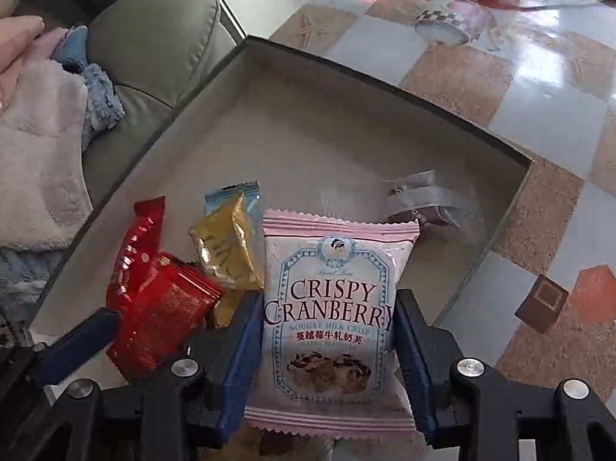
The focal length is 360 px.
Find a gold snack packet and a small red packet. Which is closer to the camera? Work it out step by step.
Gold snack packet: pixel (222, 235), depth ~ 17.3 cm
Small red packet: pixel (176, 296), depth ~ 14.9 cm
Depths: 14.9 < 17.3
Closer: small red packet
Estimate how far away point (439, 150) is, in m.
0.185
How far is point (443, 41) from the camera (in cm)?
23.1
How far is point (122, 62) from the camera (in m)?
0.499
